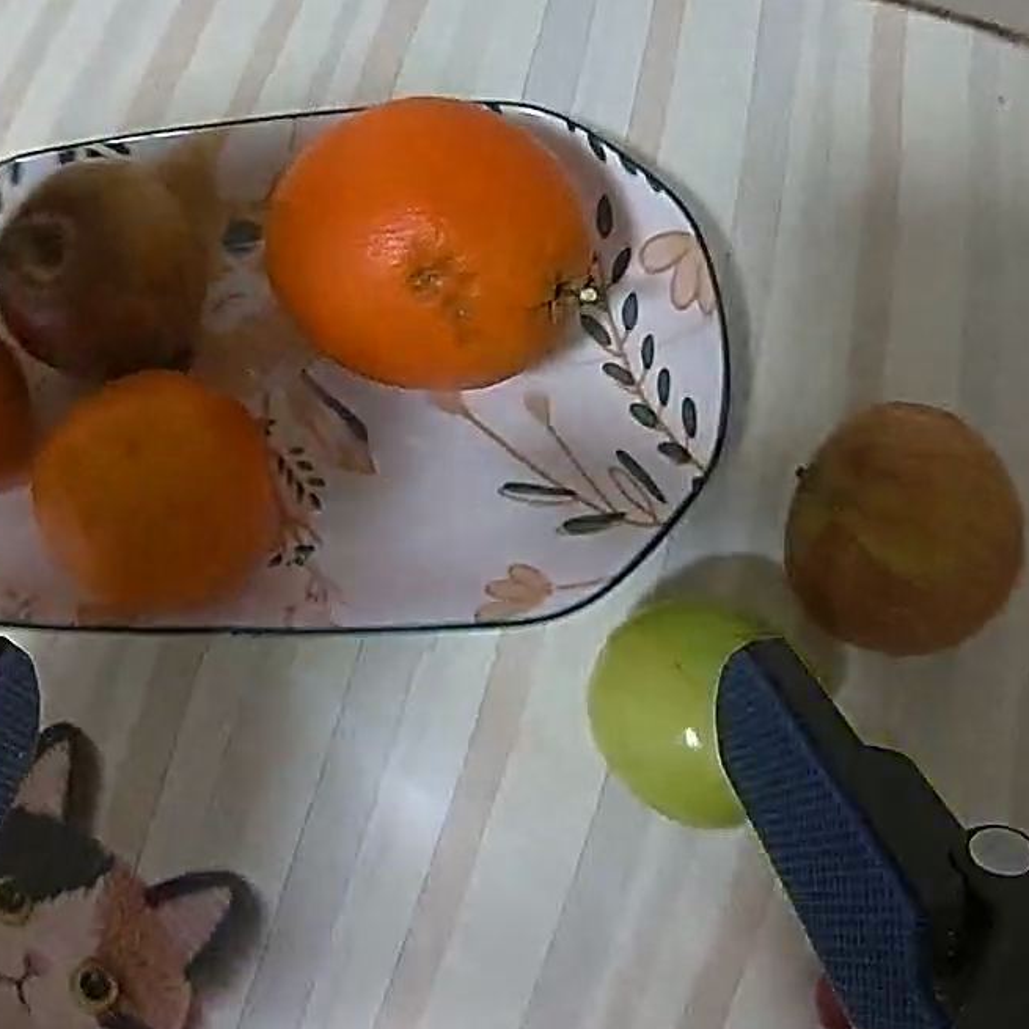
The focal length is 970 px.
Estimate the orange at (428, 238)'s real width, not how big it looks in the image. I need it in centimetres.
8.2 cm

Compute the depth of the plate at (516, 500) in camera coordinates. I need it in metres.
0.271 m

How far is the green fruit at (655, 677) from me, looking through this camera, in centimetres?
21.9 cm

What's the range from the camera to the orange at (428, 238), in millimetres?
223 mm

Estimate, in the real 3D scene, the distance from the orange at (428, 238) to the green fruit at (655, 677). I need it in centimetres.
11.8 cm

